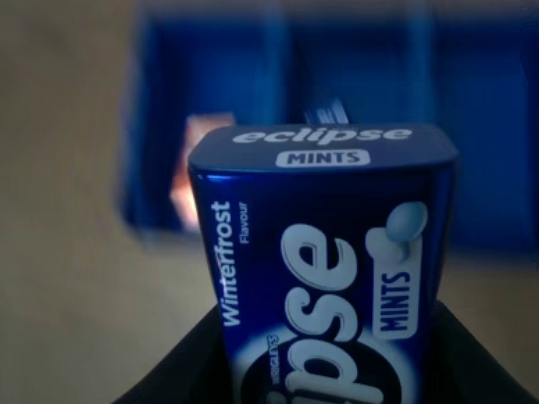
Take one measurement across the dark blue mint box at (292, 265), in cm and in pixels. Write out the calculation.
Physical size ≈ 3.4 cm
Edge pixels: (210, 265), (441, 265)
Apparent size = 441 − 210 = 231 px
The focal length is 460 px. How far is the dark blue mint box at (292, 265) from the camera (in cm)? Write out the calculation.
Depth = focal length × physical size ÷ apparent size = 460 × 3.4 ÷ 231 = 6.8 cm
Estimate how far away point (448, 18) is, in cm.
30.4
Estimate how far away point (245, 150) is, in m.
0.07
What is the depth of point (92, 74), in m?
0.41
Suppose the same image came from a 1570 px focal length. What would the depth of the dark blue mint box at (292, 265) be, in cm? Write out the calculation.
Depth = focal length × physical size ÷ apparent size = 1570 × 3.4 ÷ 231 = 23.1 cm
